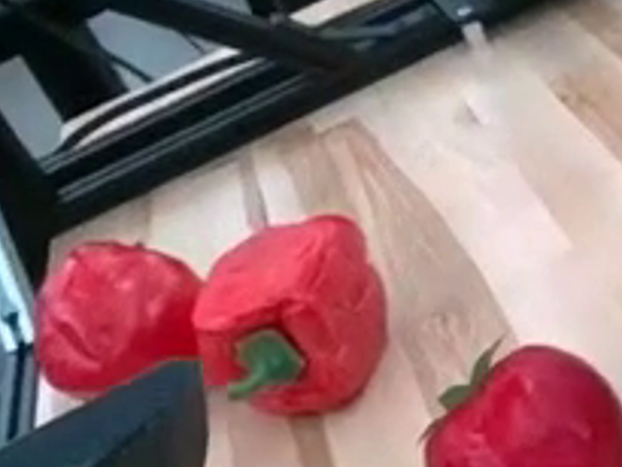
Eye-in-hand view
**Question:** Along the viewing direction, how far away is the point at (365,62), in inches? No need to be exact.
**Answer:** 25 in.

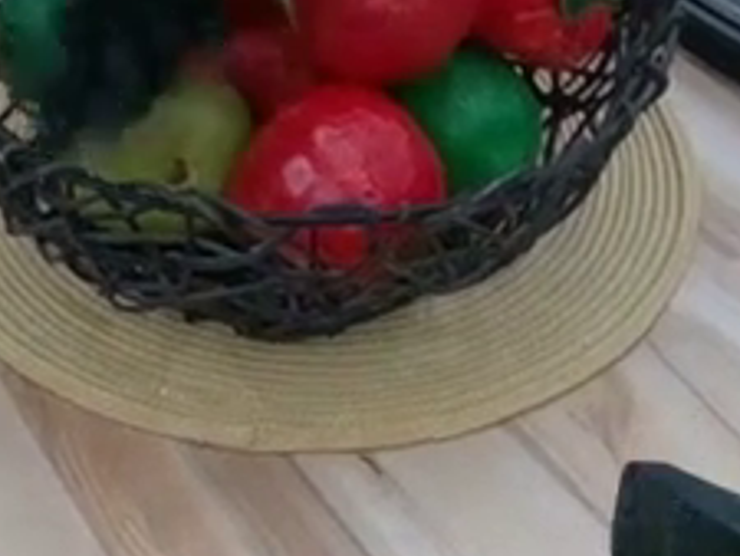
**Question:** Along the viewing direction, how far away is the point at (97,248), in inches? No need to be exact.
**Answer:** 14 in.

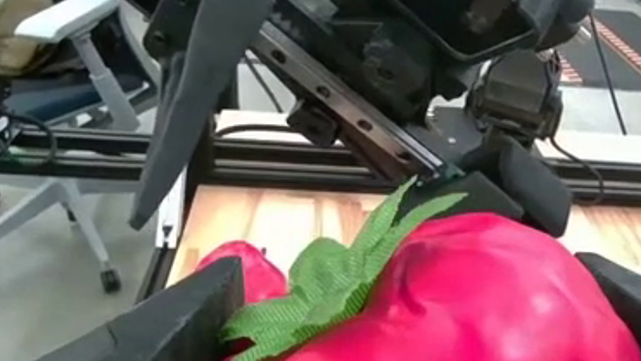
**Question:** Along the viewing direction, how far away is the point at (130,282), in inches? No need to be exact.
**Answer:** 64 in.

